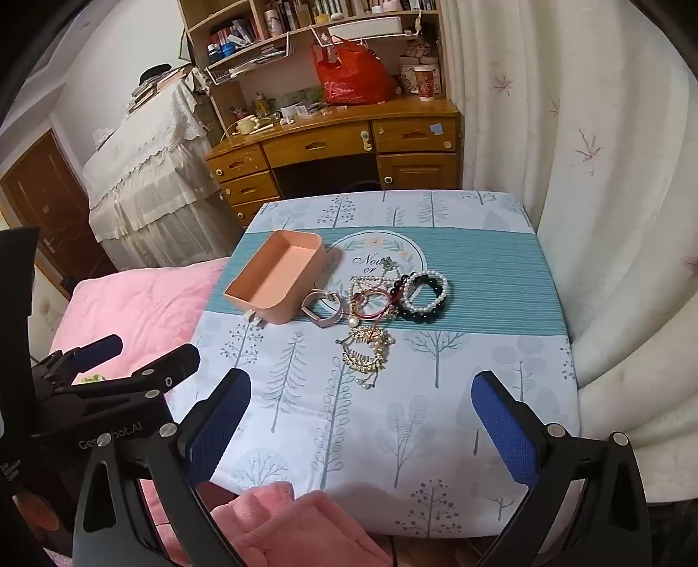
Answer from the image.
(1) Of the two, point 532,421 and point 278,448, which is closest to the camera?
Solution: point 532,421
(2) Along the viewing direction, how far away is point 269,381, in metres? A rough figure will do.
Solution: 0.38
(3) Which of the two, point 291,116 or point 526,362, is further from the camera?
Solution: point 291,116
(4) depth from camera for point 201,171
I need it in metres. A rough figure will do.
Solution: 1.14
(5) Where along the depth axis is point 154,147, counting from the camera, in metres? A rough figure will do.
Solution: 0.97
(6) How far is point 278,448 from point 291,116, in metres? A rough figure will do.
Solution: 1.33
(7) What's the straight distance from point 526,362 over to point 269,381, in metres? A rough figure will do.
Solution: 0.38
